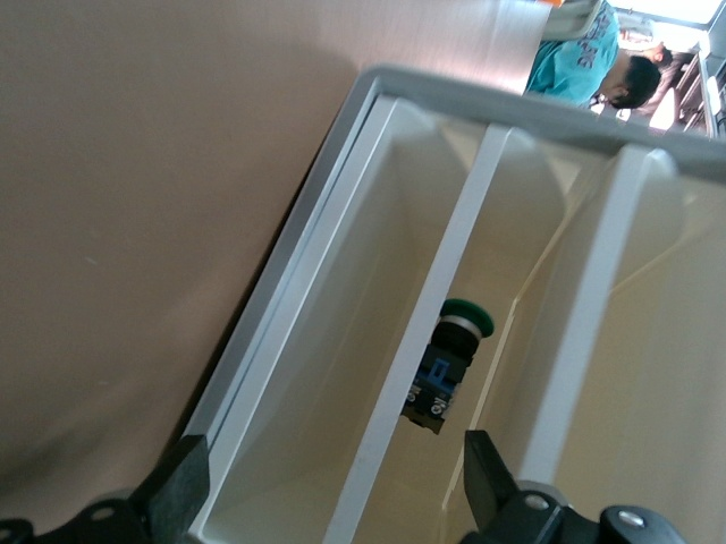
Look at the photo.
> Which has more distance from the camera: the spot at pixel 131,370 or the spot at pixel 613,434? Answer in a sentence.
For the spot at pixel 613,434 versus the spot at pixel 131,370, the deeper object is the spot at pixel 613,434.
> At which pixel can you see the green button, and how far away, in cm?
448,363, 26.8 cm
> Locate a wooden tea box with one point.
I can't see the wooden tea box here.
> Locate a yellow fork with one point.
I don't see the yellow fork anywhere in the frame.
